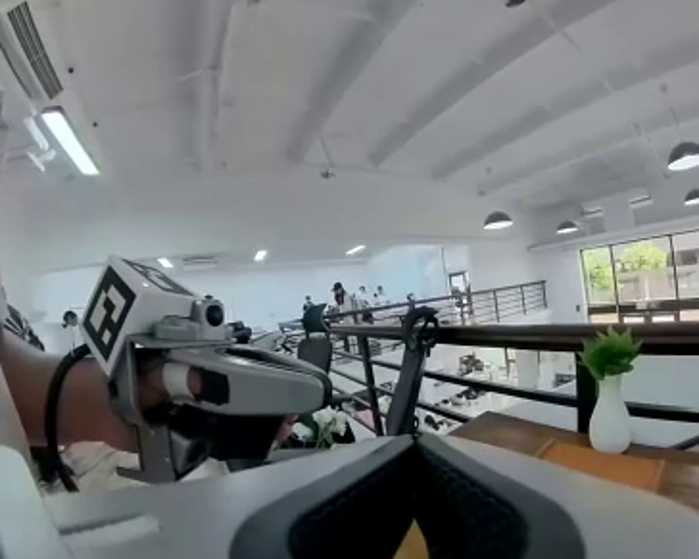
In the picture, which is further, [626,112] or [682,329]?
[626,112]

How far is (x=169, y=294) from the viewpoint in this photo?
21.7 cm

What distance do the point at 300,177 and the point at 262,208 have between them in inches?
34.06

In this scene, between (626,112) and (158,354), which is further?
(626,112)

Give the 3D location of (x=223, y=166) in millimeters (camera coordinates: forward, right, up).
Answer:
(4715, -2115, 1856)

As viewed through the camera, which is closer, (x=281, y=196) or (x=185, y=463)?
(x=185, y=463)

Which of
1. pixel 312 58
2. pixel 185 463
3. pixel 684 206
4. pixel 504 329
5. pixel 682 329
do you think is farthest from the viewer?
pixel 684 206

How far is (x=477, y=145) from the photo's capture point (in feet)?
15.71

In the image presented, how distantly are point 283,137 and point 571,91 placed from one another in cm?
436.2

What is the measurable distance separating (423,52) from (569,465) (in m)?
3.89

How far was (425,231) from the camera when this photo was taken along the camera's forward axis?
19.015ft

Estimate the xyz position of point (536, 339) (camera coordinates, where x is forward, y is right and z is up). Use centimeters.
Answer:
(76.6, 57.2, -18.3)

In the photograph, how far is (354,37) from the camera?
262.2 cm

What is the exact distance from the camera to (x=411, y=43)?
2.71 metres

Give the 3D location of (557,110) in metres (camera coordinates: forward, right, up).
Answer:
(3.400, 3.011, 2.689)

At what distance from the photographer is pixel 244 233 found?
5263mm

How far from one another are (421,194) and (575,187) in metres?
3.47

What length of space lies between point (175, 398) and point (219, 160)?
5.13m

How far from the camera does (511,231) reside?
19.175 feet

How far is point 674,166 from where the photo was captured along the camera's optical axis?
2015 millimetres

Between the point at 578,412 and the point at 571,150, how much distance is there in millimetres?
5696

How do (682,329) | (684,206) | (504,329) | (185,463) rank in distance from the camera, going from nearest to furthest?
1. (185,463)
2. (682,329)
3. (504,329)
4. (684,206)

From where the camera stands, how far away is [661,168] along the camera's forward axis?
3.65m
